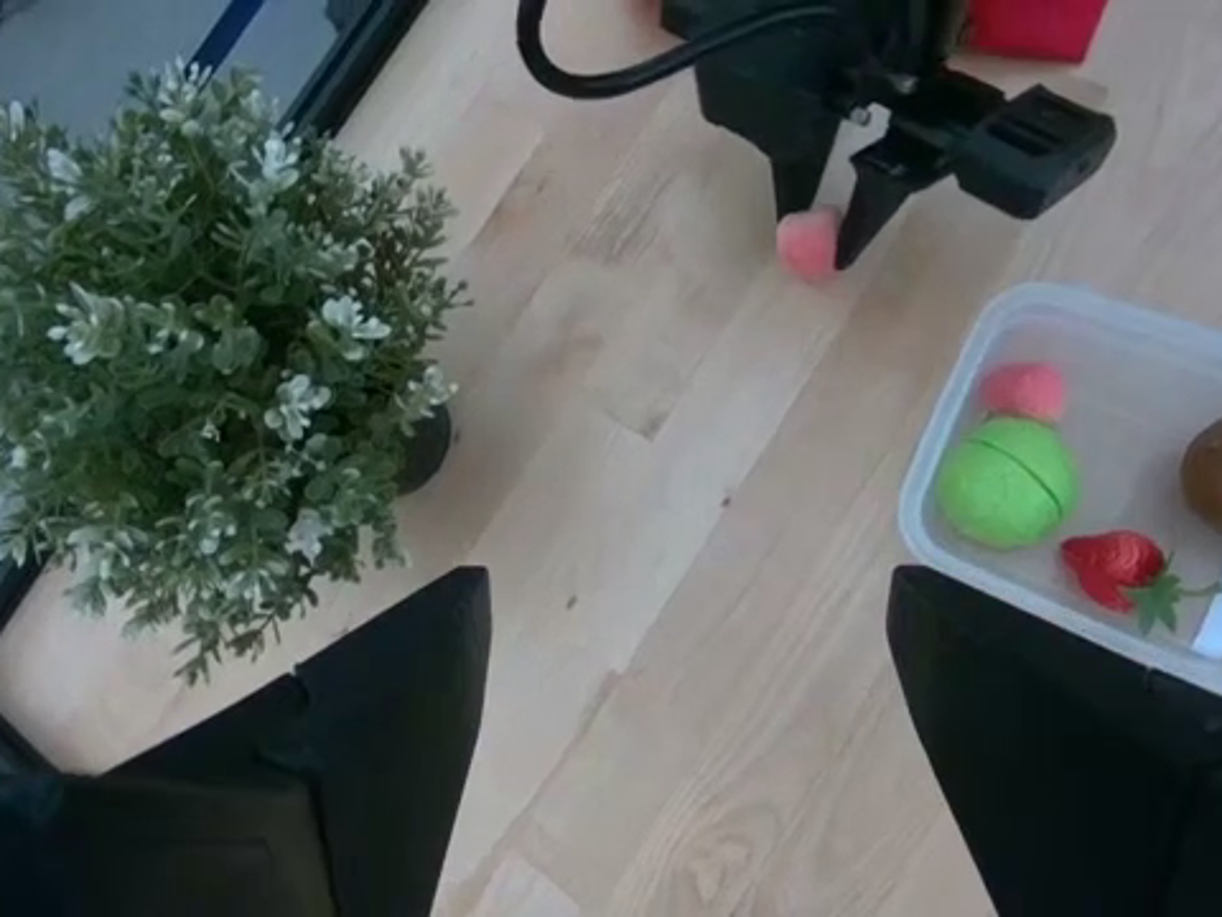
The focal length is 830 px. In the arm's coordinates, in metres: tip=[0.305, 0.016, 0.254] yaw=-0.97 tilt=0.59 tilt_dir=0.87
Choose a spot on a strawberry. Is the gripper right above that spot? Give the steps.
Strawberry: pixel (1113, 566)
Spot straight below the gripper: (752, 639)
Error right in the picture: about 0.138 m
Error up in the picture: about 0.025 m
Picture right, in the arm's axes = (cos(yaw), sin(yaw)) = (cos(-0.97), sin(-0.97)) = (0.565, -0.825)
Picture up, in the arm's axes = (-sin(yaw), cos(yaw)) = (0.825, 0.565)
Move = error right * picture right + error up * picture up = 0.138 * (0.565, -0.825) + 0.025 * (0.825, 0.565) = (0.099, -0.100) m
Target = tip + move = (0.305, 0.016) + (0.099, -0.100) = (0.404, -0.084) m
Length of the move = sqrt(0.099^2 + (-0.100)^2) = 0.141 m
Lined up (within 0.02 m)? 0.141 >= 0.02, so no
